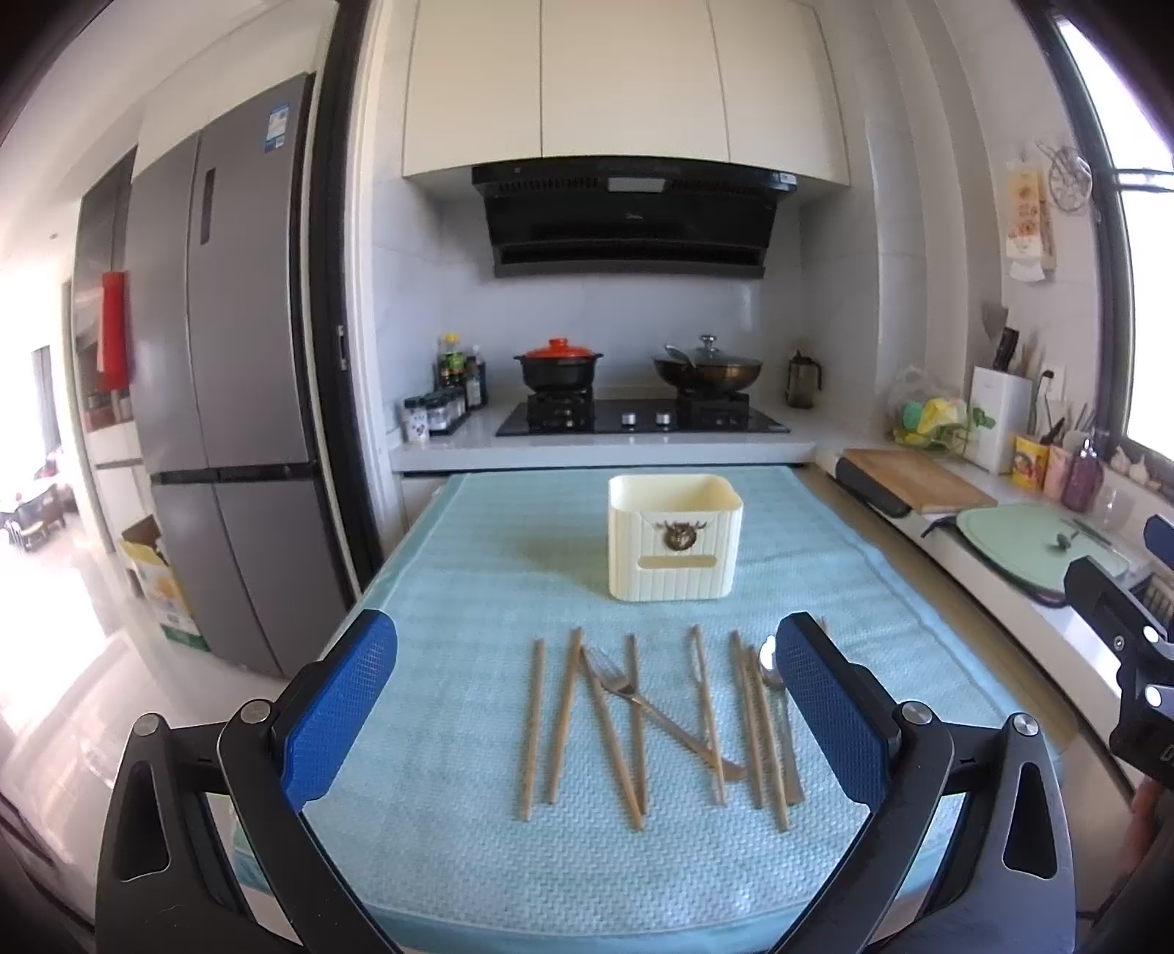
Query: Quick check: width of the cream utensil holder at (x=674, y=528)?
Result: around 15.7 cm
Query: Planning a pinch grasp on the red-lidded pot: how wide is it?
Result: around 20.0 cm
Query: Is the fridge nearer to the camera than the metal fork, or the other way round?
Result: the metal fork
